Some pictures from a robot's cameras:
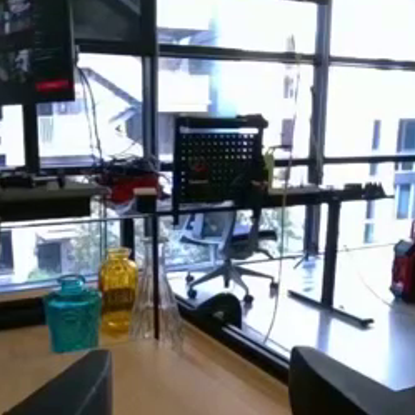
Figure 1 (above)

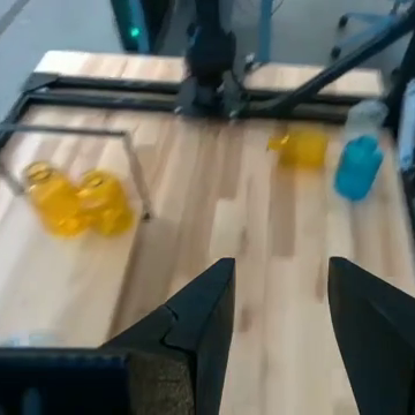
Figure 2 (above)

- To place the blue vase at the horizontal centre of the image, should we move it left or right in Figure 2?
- Left
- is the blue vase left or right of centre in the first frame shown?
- Left
